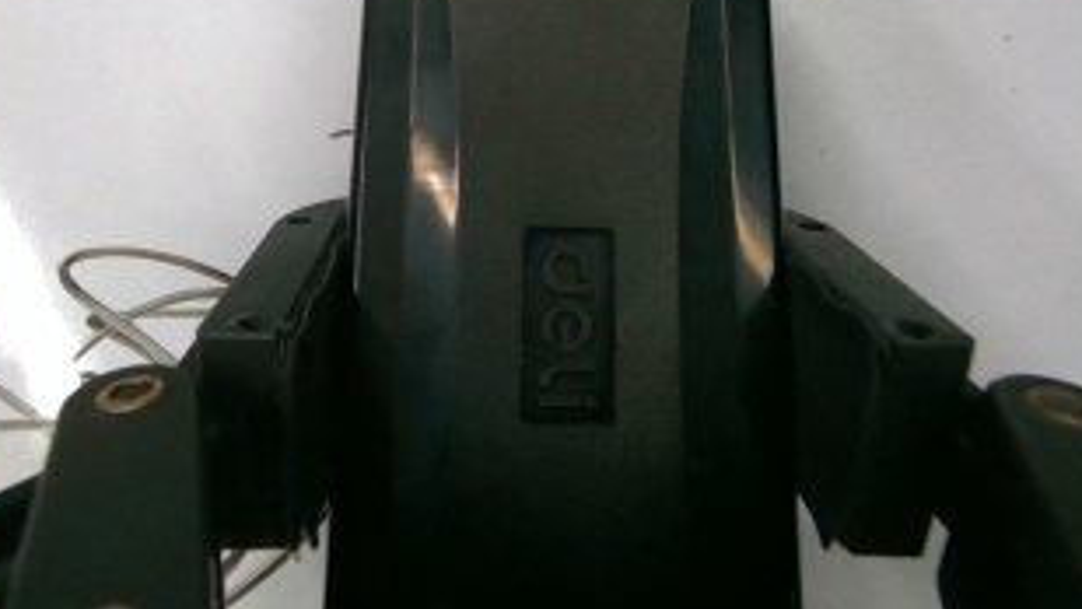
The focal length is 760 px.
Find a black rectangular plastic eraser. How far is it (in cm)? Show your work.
Pixel: (565, 484)
Edge pixels: (355, 222), (775, 222)
Span in pixels = 775 - 355 = 420 px
Physical span ≈ 4.2 cm
Distance from the camera = focal length * physical span / span in pixels = 760 * 4.2 / 420 = 7.6 cm
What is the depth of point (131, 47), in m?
0.125
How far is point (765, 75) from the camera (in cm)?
7.8
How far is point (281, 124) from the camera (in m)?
0.122
